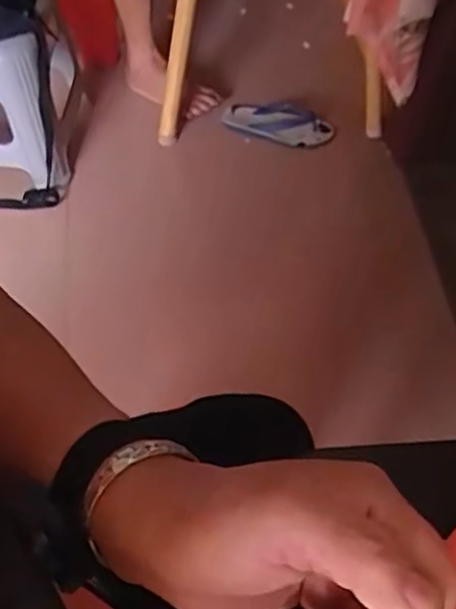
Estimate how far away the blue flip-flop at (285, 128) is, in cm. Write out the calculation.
Endpoints: (226, 108), (333, 137)
True size ≈ 24.4 cm
Size in pixels = √((333 − 226)² + (137 − 108)²) = 111 px
Focal length ≈ 690 px
Distance from the camera = focal length × true size ÷ size in pixels = 690 × 24.4 ÷ 111 = 151.7 cm
